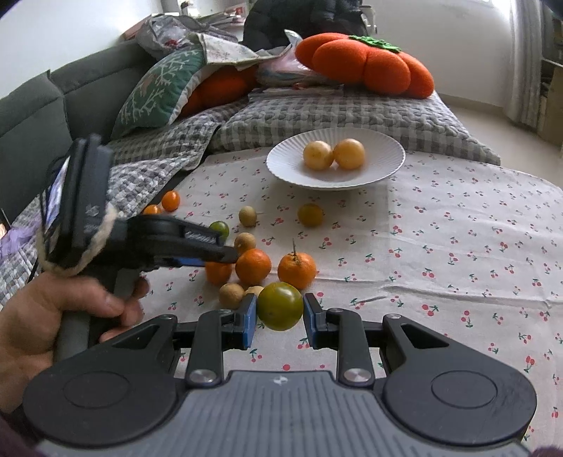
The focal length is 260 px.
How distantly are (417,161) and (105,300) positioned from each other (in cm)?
46.5

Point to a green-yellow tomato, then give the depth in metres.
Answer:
(280, 305), 0.129 metres

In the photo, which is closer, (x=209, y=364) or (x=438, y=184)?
(x=209, y=364)

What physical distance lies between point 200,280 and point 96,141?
0.198 metres

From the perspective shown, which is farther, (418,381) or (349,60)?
(349,60)

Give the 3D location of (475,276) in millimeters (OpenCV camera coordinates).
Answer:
(212, 41, 223)

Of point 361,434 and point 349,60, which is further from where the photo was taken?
point 349,60

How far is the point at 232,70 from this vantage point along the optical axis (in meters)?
0.637

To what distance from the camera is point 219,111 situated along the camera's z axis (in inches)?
24.41

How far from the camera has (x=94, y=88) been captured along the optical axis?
2.204ft

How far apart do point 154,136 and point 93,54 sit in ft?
2.074

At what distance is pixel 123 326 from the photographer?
0.522ft

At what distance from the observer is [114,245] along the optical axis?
14.5cm

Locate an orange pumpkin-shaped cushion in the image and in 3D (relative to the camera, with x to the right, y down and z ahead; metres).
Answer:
(369,67), at (0.195, -0.370, 0.454)

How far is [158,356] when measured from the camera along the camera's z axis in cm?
6.3

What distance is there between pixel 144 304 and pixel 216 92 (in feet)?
2.007

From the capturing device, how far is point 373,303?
0.230 m

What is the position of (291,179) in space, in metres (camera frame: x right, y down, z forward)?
(0.016, -0.079, 0.344)

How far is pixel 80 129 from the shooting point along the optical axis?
2.136 ft
